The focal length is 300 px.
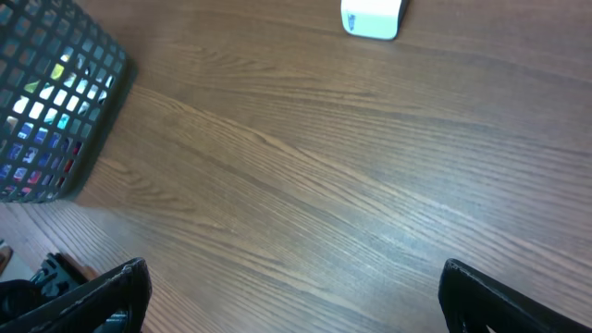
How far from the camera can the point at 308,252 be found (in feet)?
1.371

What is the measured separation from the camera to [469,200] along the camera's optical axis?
37.0cm

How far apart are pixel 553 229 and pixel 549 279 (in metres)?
0.055

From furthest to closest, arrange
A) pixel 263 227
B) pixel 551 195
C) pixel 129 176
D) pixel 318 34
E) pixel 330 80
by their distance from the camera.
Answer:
pixel 129 176 → pixel 318 34 → pixel 330 80 → pixel 263 227 → pixel 551 195

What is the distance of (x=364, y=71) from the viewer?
1.546 ft

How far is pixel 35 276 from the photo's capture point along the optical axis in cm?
54.1

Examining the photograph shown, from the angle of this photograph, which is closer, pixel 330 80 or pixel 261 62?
pixel 330 80

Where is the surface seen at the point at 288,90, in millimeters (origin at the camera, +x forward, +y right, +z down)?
(509, -8, -126)

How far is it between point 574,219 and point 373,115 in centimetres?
26.3

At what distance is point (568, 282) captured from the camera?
0.317m

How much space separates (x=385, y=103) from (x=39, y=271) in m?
0.677

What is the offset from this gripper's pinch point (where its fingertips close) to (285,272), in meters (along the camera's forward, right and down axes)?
(0.326, -0.011, 0.116)

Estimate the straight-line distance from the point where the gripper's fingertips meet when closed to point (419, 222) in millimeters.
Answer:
332

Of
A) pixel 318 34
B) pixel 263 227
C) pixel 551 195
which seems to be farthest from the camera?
pixel 318 34

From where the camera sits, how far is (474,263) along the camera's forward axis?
1.147ft

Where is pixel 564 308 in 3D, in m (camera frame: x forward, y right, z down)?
(0.312, 0.284, 0.151)

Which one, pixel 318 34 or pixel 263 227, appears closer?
pixel 263 227

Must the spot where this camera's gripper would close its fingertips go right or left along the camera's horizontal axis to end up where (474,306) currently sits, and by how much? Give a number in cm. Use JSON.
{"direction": "right", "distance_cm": 4.7}

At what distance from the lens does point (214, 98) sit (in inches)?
22.03

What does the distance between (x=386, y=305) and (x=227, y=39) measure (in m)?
0.540

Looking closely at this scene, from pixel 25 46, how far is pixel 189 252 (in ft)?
1.351

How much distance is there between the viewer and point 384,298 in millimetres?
370

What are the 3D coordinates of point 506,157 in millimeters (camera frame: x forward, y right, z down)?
(370, 266, -9)

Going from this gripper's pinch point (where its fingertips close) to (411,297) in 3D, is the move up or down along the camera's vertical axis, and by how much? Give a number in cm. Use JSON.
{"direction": "down", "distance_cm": 12.6}

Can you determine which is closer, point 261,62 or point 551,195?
point 551,195

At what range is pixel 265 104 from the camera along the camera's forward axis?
517mm

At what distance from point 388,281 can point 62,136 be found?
0.624 metres
